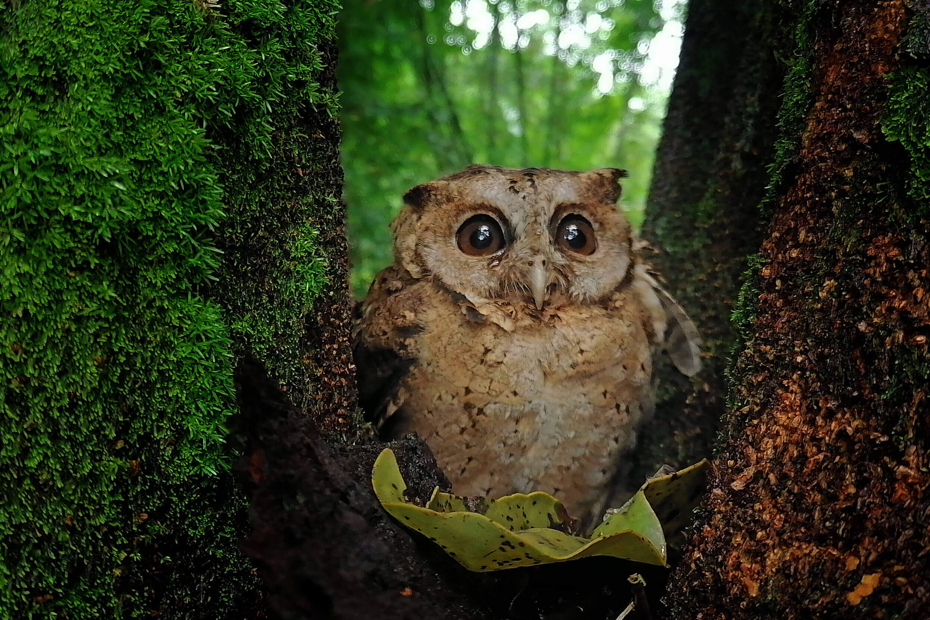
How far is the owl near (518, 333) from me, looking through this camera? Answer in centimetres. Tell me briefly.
I'd estimate 44 centimeters.
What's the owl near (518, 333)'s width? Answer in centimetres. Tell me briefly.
Approximately 15 centimeters.
